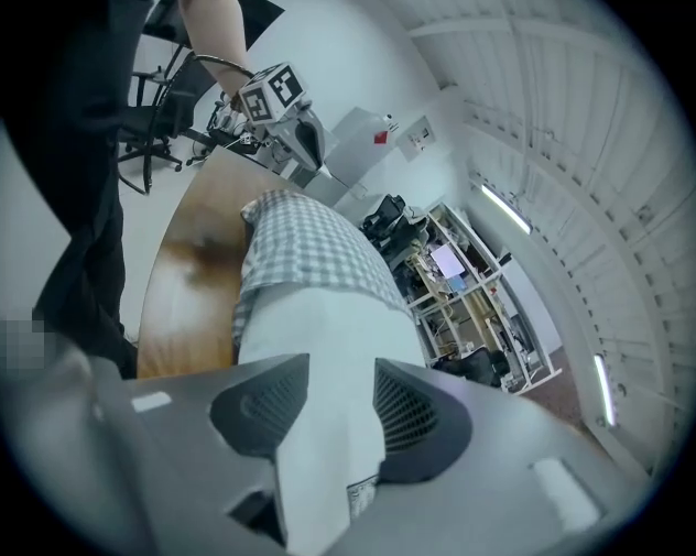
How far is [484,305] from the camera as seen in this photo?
2116mm

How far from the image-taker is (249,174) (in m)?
0.478

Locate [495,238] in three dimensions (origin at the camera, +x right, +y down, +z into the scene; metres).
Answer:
(3.038, -0.812, 2.783)

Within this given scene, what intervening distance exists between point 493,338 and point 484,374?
933 mm

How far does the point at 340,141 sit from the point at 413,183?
1.445 metres

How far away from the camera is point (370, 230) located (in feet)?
8.028

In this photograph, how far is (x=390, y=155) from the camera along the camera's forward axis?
1.890 m

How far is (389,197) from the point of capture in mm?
2264

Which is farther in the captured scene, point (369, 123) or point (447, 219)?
point (447, 219)

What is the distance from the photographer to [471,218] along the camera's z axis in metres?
3.152

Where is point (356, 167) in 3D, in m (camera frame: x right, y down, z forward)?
(0.092, -1.224, 1.677)

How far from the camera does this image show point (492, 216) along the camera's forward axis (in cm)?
258.7

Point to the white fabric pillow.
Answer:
(314, 327)

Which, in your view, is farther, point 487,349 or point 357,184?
point 357,184

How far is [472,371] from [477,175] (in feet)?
10.722

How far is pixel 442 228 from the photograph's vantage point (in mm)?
2770

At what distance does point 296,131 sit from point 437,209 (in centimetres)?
337.9

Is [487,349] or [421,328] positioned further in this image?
[421,328]
